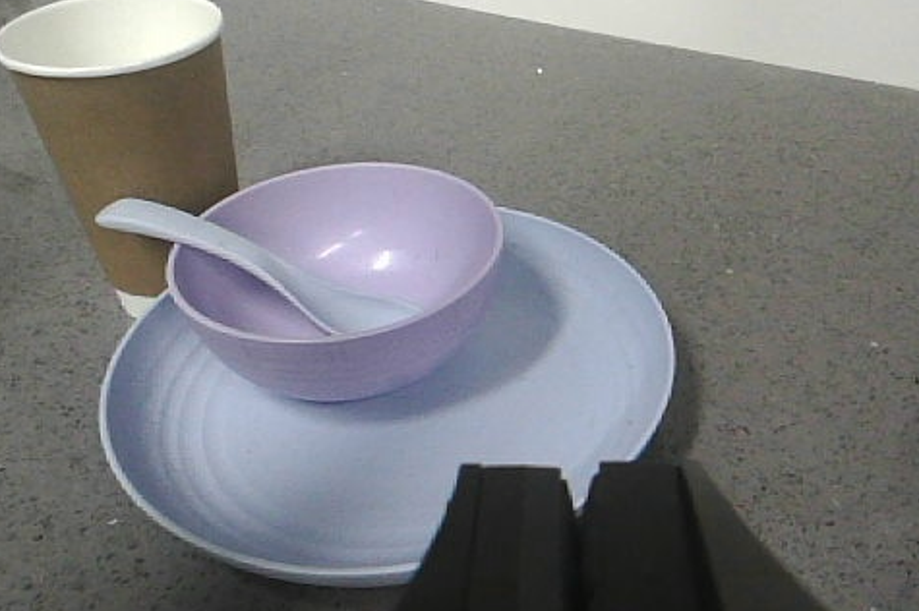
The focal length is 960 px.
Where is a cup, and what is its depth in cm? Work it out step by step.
Pixel: (120, 72)
Endpoints: (60, 175), (226, 91)
Size in the image = sqrt((226 - 60)^2 + (175 - 91)^2) = 186 px
Real size: about 7.4 cm
Distance from the camera = focal length * real size / size in the image = 960 * 7.4 / 186 = 38.2 cm
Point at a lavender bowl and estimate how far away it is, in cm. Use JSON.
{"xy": [409, 232], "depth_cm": 44.2}
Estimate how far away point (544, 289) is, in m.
0.44
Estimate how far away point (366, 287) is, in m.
0.44
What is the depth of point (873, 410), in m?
0.40
